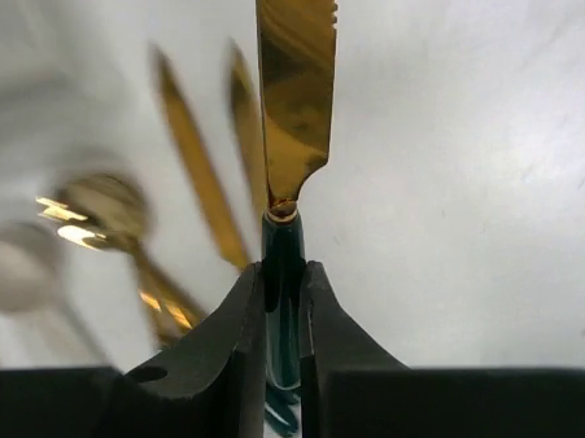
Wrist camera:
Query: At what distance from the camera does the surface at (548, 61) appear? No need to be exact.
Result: 21 centimetres.
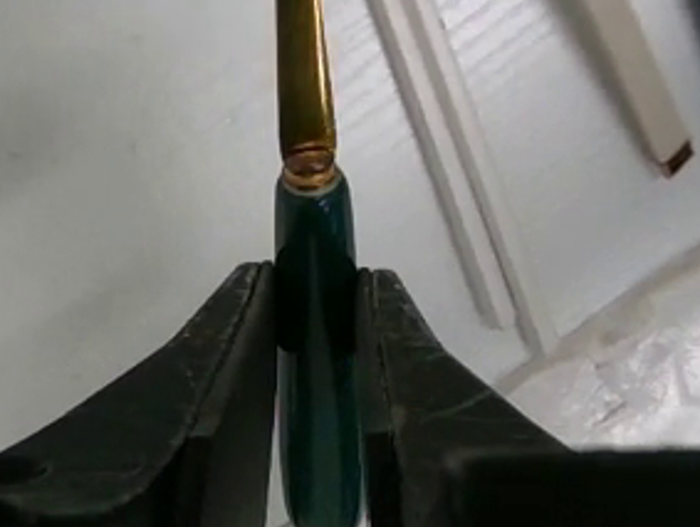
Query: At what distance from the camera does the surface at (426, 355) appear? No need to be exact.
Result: 11 centimetres.
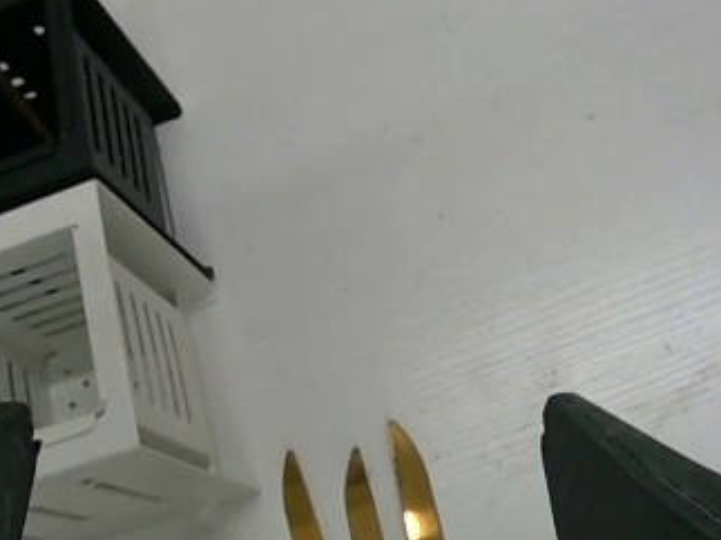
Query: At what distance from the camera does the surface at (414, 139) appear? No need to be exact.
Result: 46 centimetres.
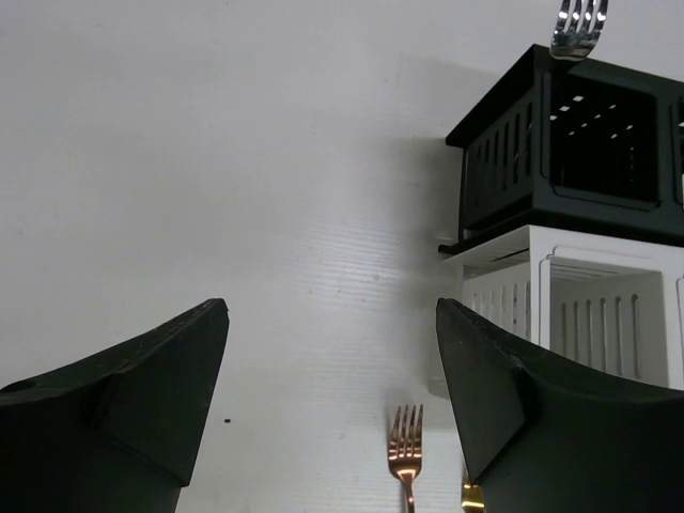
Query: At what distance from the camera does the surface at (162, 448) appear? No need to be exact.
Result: 10 centimetres.
